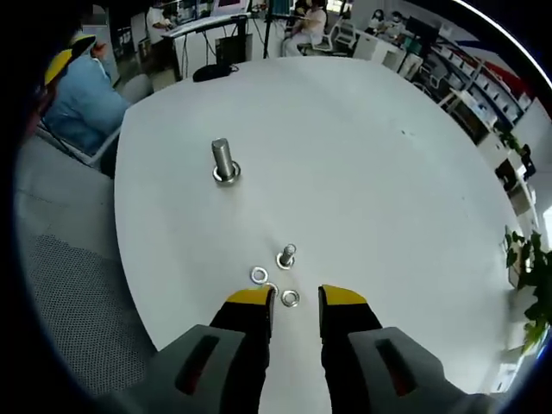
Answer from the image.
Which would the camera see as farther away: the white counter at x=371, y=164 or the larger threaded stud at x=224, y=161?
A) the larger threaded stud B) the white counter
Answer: B)
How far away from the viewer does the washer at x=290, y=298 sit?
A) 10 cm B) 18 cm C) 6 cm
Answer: B)
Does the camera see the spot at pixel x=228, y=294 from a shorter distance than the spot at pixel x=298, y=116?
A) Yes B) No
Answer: A)
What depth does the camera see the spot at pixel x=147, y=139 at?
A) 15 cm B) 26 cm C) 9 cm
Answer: B)
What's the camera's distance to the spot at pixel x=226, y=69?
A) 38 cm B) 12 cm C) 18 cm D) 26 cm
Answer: A)
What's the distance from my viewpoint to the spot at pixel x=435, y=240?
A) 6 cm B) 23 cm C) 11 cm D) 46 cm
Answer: B)
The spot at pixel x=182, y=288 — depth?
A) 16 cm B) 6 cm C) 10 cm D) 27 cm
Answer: A)
